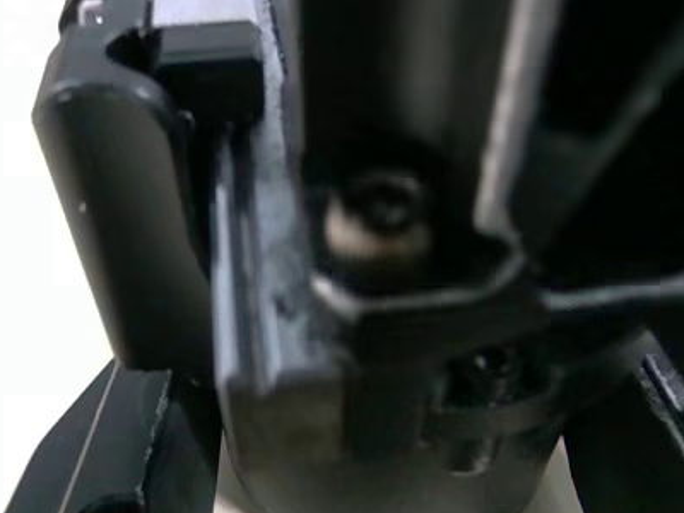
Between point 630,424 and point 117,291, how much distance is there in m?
0.05

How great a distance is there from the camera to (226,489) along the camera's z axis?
0.08m

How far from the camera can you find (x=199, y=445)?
0.233 ft

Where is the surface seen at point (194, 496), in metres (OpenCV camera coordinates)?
(-0.016, 0.025, 0.069)

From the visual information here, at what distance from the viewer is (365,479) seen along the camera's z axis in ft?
0.24

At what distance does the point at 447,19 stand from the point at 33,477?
5.2 cm

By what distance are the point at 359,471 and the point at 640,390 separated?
30mm

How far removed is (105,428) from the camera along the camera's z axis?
2.45 inches

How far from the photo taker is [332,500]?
0.08 m

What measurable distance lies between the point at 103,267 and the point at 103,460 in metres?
0.02

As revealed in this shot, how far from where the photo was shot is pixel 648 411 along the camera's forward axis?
65 millimetres

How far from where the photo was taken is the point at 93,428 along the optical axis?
62 millimetres

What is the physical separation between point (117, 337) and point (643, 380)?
0.165ft

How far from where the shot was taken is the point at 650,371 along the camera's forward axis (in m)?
0.07

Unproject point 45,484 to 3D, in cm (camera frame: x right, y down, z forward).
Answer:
(-2.7, 2.0, 5.8)

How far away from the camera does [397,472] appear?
0.228 ft

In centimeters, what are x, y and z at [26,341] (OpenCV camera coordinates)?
(-5.1, 1.4, 10.5)
